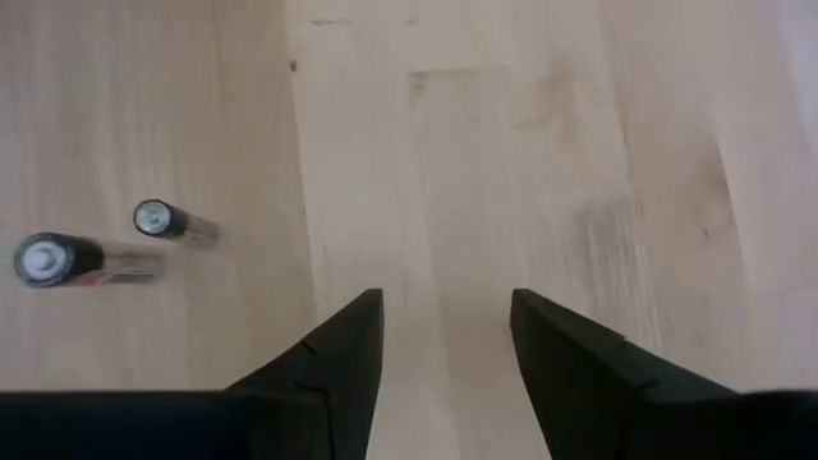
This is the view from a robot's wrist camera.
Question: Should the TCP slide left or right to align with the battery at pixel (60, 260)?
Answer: left

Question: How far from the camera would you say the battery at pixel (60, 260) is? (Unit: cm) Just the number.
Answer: 10.5

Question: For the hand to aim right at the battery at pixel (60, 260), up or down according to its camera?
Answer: up

